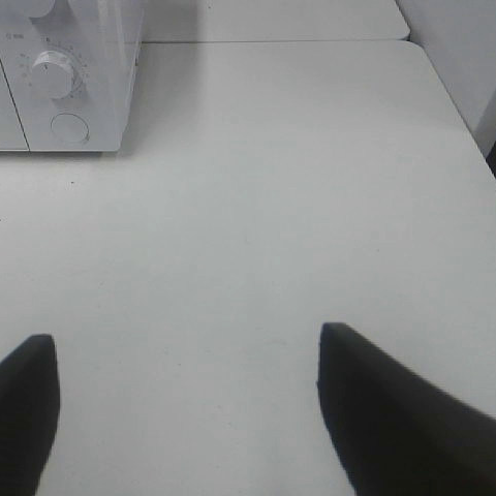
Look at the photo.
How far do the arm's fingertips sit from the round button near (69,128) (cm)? 41
